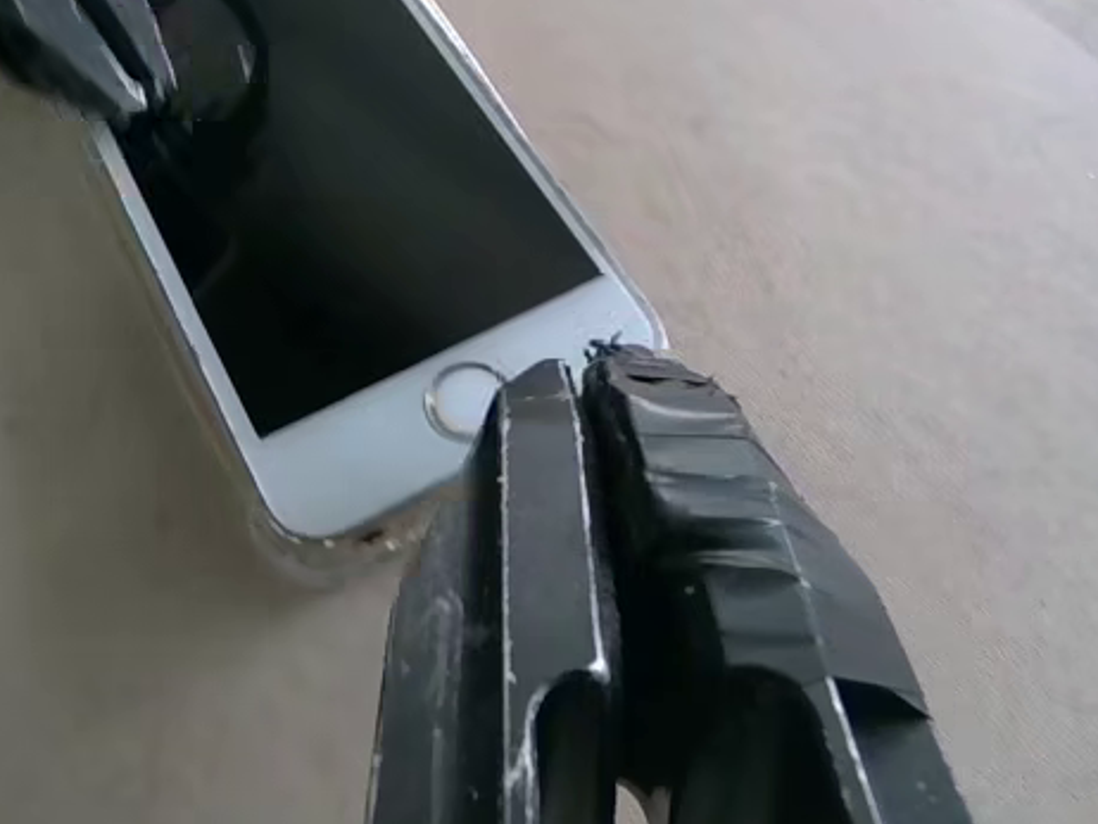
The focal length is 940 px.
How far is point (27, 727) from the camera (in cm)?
10.8
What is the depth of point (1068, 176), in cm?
15.6
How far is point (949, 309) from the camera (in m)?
0.143
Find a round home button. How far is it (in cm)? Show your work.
Position in the image: (457, 400)
Edge pixels: (442, 432), (476, 364)
Apparent span = √((476 − 442)² + (432 − 364)²) = 76 px
Actual span ≈ 1.0 cm
Depth = focal length × actual span ÷ apparent span = 940 × 1.0 ÷ 76 = 12.4 cm
